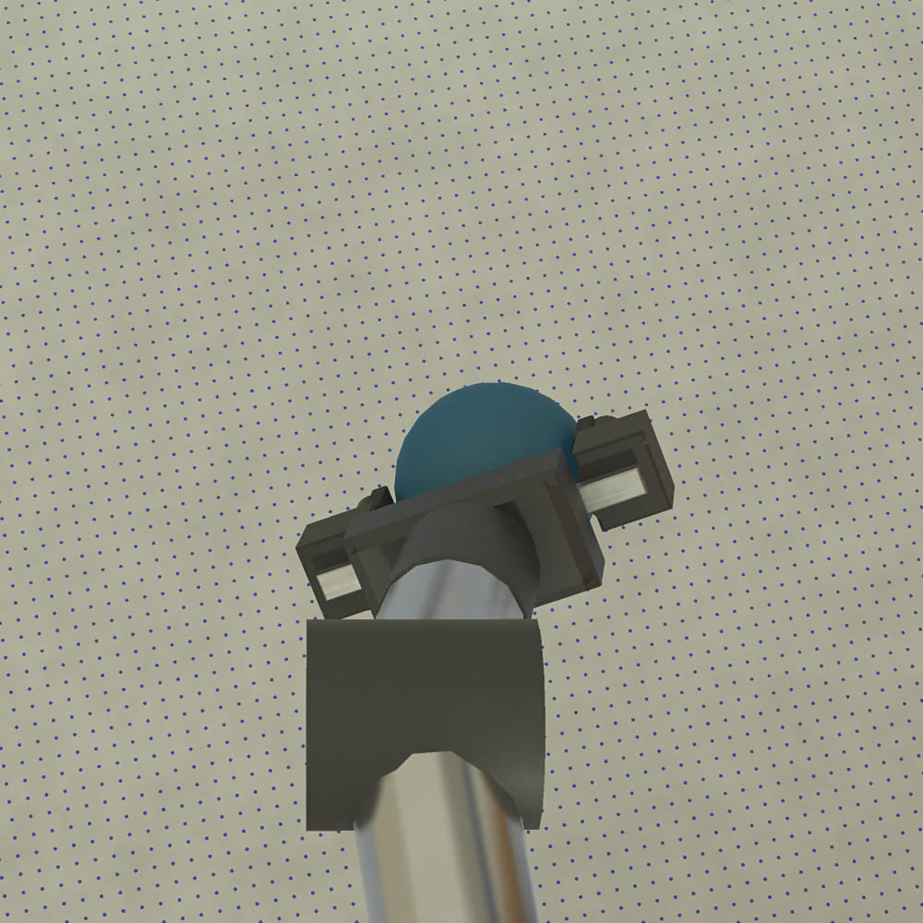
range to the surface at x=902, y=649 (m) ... 1.86
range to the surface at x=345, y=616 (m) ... 0.87
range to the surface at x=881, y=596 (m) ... 1.88
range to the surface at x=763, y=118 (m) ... 2.00
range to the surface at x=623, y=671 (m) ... 1.85
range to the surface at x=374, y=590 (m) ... 0.83
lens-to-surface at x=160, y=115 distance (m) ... 1.98
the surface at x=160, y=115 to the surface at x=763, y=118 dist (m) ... 0.44
